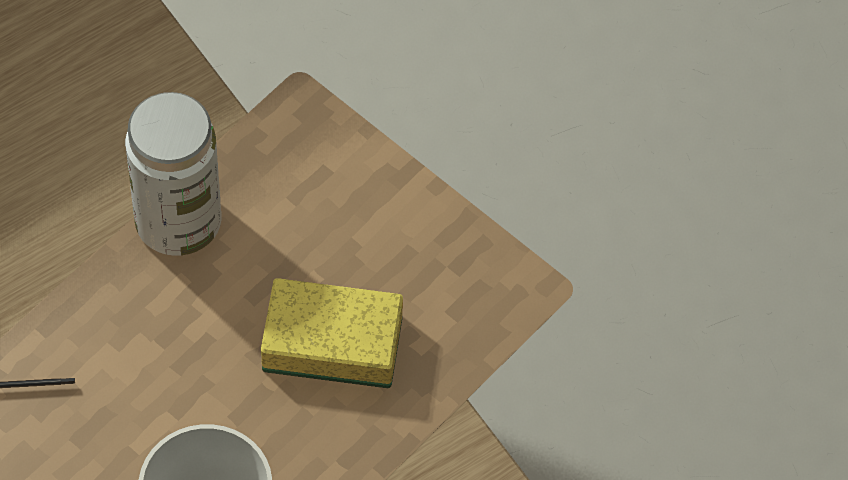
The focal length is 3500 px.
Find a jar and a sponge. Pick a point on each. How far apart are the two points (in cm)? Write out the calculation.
Jar: pixel (173, 174), depth ≈ 242.9 cm
Sponge: pixel (332, 333), depth ≈ 246.5 cm
Gap across the image ≈ 15.6 cm
Depth gap = 246.5 - 242.9 = 3.6 cm
Total distance = √(gap across the image² + depth gap²) = √(15.6² + 3.6²) = 16.0 cm
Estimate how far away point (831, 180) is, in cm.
347.6
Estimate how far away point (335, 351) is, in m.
2.46
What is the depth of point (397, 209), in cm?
255.3
